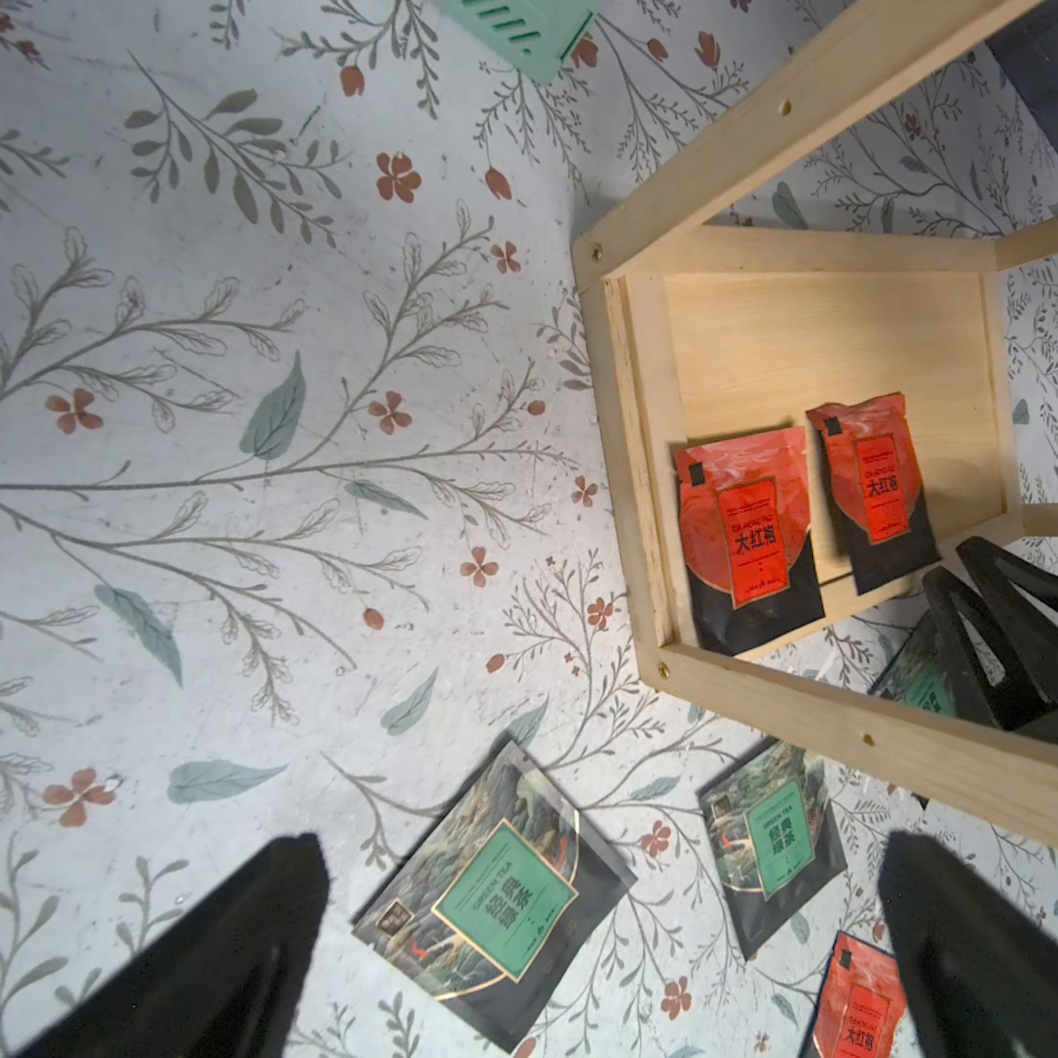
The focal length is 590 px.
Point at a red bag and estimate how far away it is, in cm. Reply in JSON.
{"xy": [746, 516], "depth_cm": 26.3}
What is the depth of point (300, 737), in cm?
19.8
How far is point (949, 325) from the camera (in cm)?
35.4
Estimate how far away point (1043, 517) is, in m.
0.383
